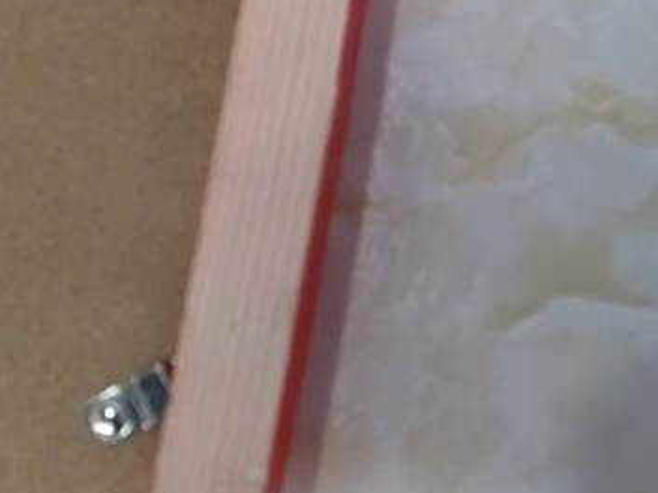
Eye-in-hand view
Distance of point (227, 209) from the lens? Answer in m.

About 0.135 m

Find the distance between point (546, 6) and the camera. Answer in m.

About 0.152 m

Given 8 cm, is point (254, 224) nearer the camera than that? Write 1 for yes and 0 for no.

0

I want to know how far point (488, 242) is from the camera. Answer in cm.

About 14.9 cm

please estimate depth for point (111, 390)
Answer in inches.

About 5.7 in

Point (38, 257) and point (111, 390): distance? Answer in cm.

About 2.4 cm

